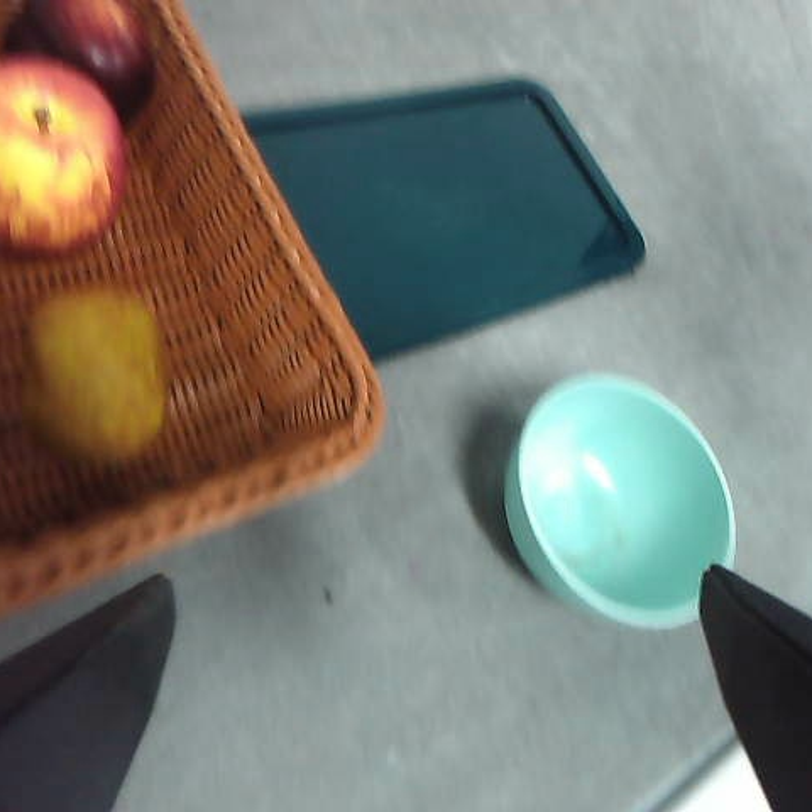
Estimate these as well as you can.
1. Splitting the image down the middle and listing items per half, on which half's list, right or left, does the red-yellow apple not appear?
right
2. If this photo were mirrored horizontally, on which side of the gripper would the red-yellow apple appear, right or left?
right
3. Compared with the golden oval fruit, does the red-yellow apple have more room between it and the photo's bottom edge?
yes
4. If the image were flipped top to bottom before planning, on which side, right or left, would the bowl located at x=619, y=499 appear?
right
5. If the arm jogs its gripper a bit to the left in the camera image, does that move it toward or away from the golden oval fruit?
toward
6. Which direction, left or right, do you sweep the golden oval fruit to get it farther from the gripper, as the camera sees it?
left
